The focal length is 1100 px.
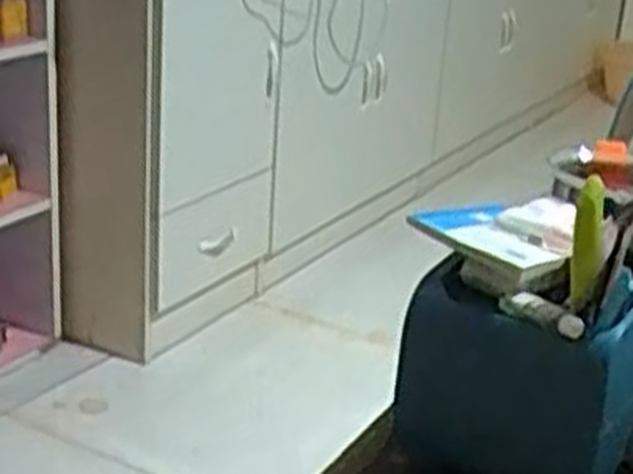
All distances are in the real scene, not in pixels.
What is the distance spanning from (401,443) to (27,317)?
109.7cm

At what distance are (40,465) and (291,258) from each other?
0.736 metres

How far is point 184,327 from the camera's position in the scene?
171.1cm

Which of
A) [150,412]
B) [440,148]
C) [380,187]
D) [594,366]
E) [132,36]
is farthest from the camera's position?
[440,148]

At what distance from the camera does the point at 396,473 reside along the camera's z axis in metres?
0.765

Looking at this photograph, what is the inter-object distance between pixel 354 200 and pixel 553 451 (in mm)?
1623

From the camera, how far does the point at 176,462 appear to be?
1.590 metres

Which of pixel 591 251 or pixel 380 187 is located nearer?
pixel 591 251

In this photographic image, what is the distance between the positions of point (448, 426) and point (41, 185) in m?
1.188

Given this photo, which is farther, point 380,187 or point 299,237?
point 380,187

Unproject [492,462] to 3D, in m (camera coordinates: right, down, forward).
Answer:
(0.116, 0.148, 0.724)

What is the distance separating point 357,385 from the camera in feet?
5.923

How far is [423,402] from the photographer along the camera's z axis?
2.504 ft

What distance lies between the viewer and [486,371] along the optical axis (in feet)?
2.398

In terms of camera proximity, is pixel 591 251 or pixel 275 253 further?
pixel 275 253

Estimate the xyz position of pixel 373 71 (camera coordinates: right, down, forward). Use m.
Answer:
(0.124, -0.363, 2.418)

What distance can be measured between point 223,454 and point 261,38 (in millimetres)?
835

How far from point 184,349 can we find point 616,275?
1086mm

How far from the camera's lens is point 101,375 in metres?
1.579

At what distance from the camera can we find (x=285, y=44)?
213.8cm

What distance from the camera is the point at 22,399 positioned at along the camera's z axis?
149.5 centimetres

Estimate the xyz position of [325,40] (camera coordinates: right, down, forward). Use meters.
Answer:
(0.019, -0.404, 2.262)

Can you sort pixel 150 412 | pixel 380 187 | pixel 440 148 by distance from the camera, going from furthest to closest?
pixel 440 148 → pixel 380 187 → pixel 150 412
